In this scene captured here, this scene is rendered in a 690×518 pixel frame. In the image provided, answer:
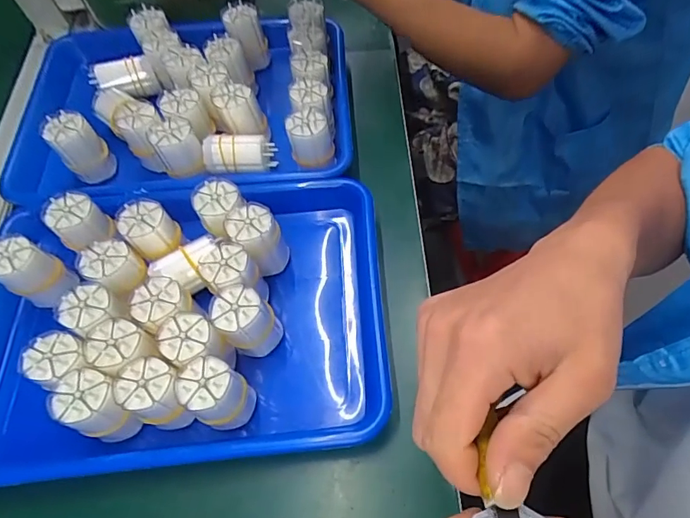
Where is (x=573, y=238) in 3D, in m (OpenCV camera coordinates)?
(0.112, -0.010, 0.216)

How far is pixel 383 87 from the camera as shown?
59.1cm

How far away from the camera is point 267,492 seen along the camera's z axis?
0.342 metres

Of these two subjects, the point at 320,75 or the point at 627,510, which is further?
the point at 320,75

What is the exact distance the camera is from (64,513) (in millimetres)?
354

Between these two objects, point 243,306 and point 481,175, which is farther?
point 481,175

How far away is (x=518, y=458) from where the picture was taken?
0.164m

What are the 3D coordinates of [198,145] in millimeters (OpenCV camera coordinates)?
(-133, -103, 483)

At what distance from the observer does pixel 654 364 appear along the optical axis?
0.981 feet

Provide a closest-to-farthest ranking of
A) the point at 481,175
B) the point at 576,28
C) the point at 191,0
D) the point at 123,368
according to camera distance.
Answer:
the point at 123,368
the point at 576,28
the point at 191,0
the point at 481,175

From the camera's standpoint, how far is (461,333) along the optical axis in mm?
175

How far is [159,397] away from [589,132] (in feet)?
2.025

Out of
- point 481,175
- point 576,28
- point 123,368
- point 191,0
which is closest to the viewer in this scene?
point 123,368

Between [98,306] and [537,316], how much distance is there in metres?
0.324

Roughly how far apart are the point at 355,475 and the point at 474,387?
209 millimetres

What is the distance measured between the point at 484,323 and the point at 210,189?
0.309 metres

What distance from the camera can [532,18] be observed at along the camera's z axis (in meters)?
0.481

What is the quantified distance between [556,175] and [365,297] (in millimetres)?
447

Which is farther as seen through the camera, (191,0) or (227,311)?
(191,0)

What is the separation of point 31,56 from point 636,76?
75.5cm

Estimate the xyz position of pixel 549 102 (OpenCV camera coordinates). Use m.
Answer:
(0.283, -0.213, 0.634)

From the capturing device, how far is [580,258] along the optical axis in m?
0.202

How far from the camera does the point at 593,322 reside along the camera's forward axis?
0.177 meters
